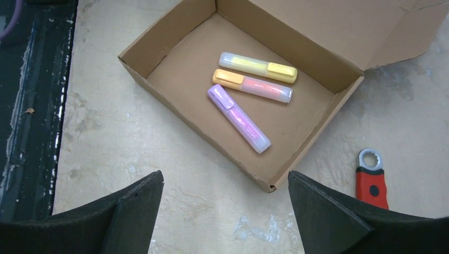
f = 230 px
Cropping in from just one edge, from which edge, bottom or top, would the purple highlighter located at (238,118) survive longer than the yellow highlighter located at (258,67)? Top.
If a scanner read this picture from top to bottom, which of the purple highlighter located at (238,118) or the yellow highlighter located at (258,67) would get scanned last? The purple highlighter.
